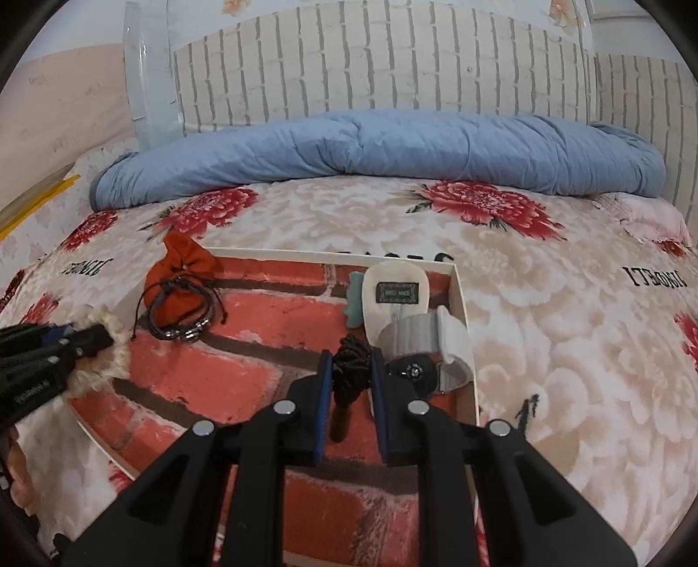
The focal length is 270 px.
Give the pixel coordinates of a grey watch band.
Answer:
[415, 336]

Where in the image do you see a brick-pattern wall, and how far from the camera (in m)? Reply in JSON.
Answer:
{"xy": [371, 65], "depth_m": 0.716}

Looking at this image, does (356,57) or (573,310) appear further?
(356,57)

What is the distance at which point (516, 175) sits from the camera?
1.614ft

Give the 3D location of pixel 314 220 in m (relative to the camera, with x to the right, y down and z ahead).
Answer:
(-0.054, -0.100, 0.398)

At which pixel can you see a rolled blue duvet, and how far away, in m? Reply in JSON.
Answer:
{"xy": [392, 148], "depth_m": 0.522}

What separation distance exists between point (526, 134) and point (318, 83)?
72.4 cm

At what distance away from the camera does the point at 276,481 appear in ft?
0.16

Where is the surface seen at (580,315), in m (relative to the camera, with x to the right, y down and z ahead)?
(0.237, 0.030, 0.199)

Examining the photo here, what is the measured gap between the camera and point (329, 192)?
0.50 meters

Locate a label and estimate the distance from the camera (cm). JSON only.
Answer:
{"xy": [397, 292], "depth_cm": 20.2}

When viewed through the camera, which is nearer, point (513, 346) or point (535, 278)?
point (513, 346)

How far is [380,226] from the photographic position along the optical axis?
0.36m

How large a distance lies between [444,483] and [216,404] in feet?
0.57

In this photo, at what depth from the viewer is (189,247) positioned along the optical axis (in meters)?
0.25

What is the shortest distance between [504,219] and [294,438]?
1.427 feet

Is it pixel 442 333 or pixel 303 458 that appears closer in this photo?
pixel 303 458

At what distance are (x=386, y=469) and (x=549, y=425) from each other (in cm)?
12.2

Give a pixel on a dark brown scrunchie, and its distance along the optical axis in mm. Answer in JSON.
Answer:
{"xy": [349, 362], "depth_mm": 116}

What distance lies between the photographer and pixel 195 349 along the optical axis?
0.674 feet

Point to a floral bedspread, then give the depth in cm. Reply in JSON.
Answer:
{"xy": [567, 349], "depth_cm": 17.6}

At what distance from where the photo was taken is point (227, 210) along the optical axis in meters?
0.48

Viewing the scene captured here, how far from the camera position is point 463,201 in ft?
1.44
